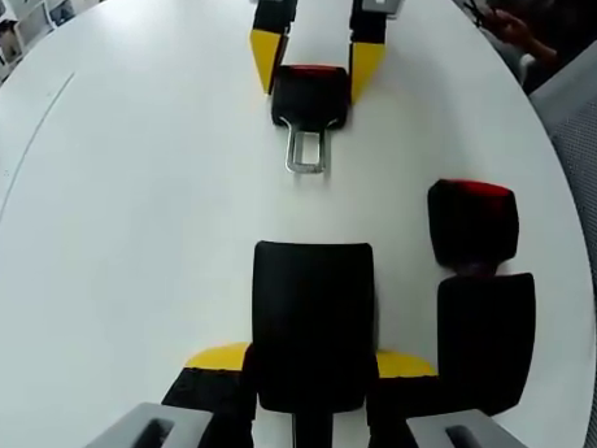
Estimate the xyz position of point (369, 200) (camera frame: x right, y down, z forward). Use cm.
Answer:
(4.2, -1.4, 15.7)

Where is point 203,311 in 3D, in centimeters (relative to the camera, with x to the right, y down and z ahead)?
(-5.2, 4.7, 13.7)

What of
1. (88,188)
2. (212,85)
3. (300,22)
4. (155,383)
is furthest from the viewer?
(300,22)

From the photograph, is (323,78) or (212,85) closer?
(323,78)

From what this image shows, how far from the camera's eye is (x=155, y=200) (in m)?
0.16

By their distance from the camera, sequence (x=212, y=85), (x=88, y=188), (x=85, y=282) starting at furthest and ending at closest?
(x=212, y=85) → (x=88, y=188) → (x=85, y=282)

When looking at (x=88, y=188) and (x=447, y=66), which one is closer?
(x=88, y=188)

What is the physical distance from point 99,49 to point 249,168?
34.2 centimetres

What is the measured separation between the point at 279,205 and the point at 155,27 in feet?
1.04

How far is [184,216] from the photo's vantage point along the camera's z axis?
0.514ft

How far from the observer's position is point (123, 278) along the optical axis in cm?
14.3

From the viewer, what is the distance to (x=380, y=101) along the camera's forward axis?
7.33 inches

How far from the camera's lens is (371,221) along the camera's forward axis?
0.15 meters

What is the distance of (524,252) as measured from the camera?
0.14 meters

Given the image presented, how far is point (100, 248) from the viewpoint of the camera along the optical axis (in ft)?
0.49

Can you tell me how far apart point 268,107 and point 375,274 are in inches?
5.35

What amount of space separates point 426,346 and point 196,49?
1.017ft

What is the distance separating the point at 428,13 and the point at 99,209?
42.6 centimetres

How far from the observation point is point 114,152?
17.7 cm

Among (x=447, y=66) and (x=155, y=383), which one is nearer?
(x=155, y=383)

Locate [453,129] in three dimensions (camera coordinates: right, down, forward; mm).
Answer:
(119, -72, 177)

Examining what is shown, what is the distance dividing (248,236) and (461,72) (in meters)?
0.25

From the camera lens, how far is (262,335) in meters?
0.10
